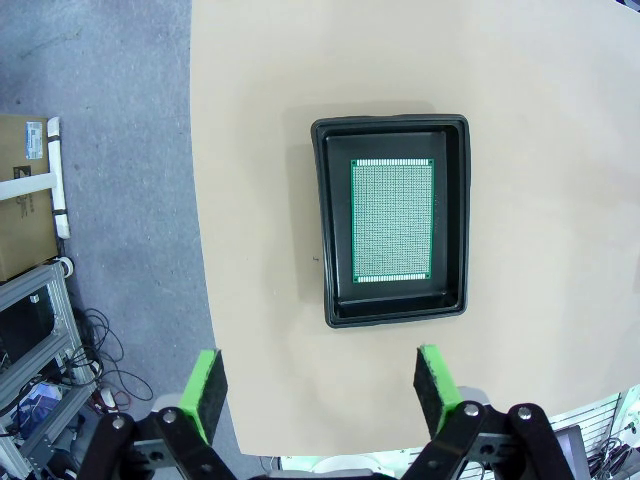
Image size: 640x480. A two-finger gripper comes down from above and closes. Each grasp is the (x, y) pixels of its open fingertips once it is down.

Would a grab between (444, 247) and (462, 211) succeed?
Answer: No

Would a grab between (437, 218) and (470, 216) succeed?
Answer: Yes

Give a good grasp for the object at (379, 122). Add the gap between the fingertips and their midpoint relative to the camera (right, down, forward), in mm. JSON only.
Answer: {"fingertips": [[435, 229], [471, 229]], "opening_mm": 40, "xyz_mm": [130, -14, 335]}

